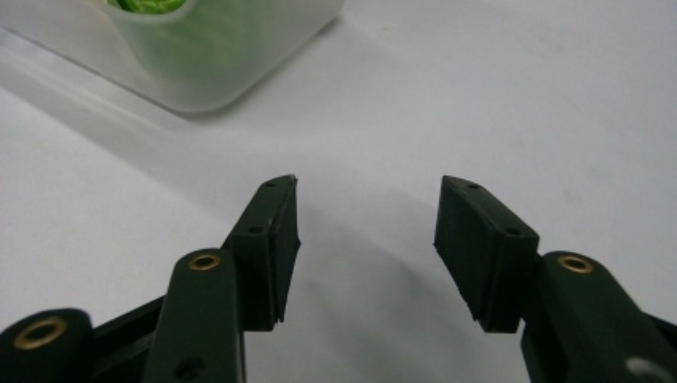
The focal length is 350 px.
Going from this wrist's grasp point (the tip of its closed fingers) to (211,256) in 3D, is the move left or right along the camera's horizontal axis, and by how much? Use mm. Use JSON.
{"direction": "left", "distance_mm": 34}

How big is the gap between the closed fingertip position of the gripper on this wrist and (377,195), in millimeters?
25

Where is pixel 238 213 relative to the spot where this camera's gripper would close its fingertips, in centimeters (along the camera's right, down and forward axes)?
(-4.6, 0.2, 1.7)

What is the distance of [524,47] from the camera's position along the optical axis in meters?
0.202

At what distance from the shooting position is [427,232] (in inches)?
5.00

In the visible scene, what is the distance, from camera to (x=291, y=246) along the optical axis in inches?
3.54

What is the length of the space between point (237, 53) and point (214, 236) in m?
0.076

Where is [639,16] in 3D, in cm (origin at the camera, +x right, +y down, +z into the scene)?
(19.8, -11.5, 22.7)

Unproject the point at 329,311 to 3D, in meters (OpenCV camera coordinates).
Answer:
(-0.003, 0.038, 0.109)

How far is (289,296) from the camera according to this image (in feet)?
0.366

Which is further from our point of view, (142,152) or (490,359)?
(142,152)

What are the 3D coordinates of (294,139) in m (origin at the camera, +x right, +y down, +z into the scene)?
(-0.019, -0.023, 0.153)

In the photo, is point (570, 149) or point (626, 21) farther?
point (626, 21)

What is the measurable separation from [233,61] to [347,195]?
0.240 feet

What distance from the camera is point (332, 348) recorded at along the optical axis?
0.103 meters

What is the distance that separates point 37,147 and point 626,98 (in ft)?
0.915

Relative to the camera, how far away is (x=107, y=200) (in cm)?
13.1

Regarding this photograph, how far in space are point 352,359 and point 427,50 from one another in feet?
0.550

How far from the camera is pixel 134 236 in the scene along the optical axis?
4.83 inches

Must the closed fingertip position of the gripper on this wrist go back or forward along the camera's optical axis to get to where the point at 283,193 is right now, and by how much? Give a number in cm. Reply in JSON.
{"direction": "back", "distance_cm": 2.4}

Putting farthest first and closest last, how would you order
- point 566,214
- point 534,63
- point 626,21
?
point 626,21
point 534,63
point 566,214

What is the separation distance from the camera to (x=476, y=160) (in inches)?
5.84

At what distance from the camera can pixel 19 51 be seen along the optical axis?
18.6 cm

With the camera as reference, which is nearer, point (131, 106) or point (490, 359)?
point (490, 359)

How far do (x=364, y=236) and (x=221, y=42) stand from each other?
0.301 feet

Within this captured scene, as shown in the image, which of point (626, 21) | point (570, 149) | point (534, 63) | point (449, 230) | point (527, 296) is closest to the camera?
point (527, 296)

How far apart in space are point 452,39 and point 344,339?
18.0cm
